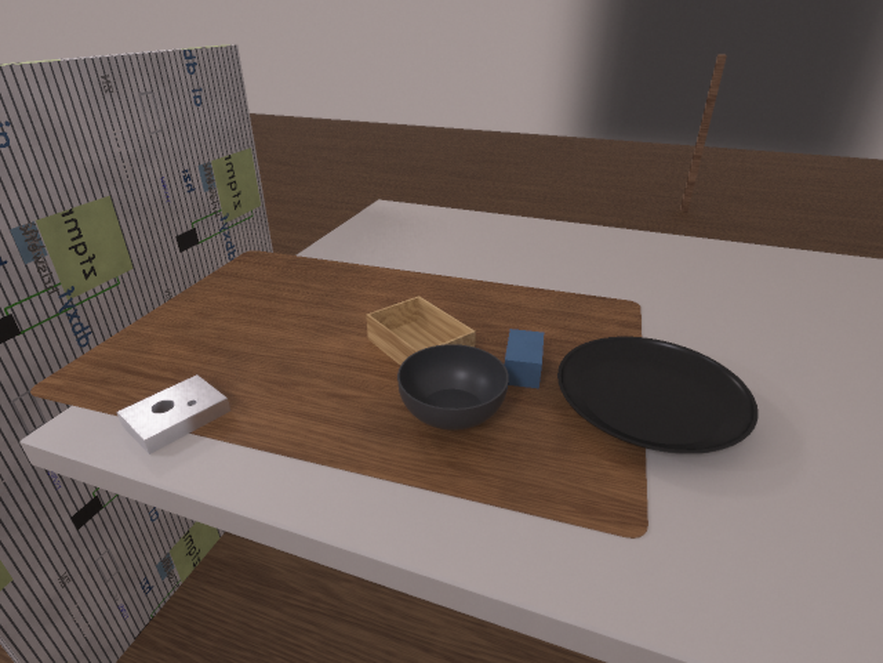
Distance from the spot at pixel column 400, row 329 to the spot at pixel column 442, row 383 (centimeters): 11.0
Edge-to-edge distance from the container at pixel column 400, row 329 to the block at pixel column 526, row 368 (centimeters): 3.2
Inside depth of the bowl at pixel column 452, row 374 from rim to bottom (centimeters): 3.5
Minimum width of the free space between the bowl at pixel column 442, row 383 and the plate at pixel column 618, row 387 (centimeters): 5.0
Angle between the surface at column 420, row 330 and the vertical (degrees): 88
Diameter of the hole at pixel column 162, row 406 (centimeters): 1.8
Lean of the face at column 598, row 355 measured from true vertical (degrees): 65
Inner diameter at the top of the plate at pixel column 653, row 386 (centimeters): 15.7
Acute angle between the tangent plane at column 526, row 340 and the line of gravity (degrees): 90
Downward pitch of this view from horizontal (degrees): 31
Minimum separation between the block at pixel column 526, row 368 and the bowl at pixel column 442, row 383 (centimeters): 1.5
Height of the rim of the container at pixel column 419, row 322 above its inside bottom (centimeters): 2.7
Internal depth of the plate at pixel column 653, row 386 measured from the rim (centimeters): 1.2
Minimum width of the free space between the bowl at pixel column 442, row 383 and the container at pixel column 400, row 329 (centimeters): 0.5
